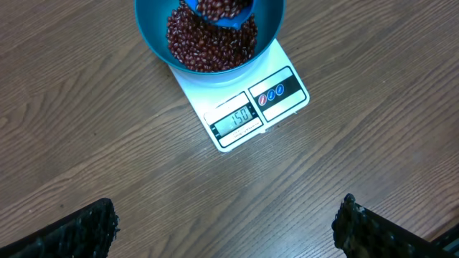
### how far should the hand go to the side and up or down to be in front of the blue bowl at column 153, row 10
9.5 cm left and 7.9 cm up to line up with the blue bowl at column 153, row 10.

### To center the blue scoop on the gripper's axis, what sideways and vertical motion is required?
Correction is 0.3 cm left and 6.6 cm up.

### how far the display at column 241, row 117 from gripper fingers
Around 24.3 cm to the display at column 241, row 117.

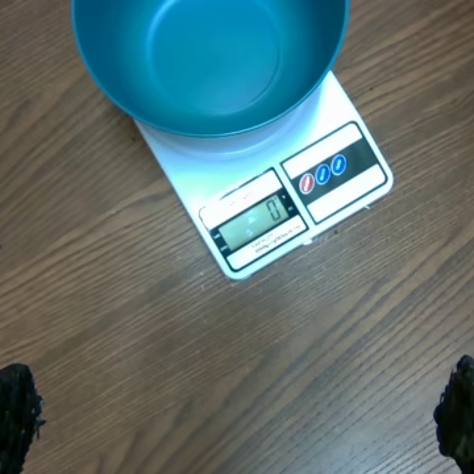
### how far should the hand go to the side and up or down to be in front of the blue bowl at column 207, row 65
3.0 cm left and 4.8 cm up to line up with the blue bowl.

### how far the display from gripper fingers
Around 24.1 cm to the display.

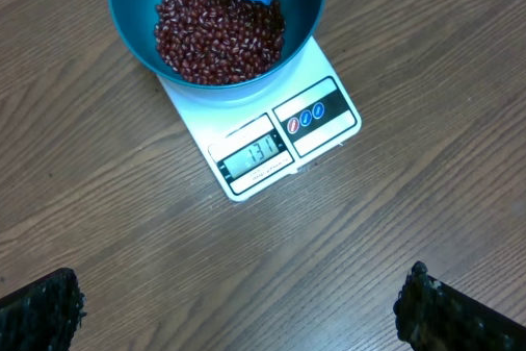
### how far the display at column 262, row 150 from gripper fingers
Around 24.3 cm to the display at column 262, row 150.

